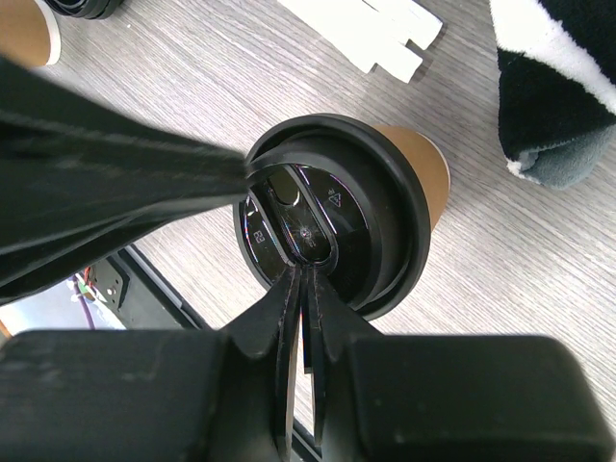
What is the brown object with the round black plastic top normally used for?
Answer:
Holding hot drinks to go
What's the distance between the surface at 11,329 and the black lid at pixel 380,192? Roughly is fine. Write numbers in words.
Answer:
One hundred six centimetres
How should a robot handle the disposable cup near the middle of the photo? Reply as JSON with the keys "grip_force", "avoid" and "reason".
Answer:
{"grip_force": "gentle", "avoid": "squeezing hard or lifting by the lid alone", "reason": "the cup could crush and the lid could pop off"}
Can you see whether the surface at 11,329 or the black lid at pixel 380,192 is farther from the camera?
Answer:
The surface at 11,329
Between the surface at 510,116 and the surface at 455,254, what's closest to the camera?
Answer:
The surface at 510,116
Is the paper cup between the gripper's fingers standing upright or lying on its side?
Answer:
Lying on its side
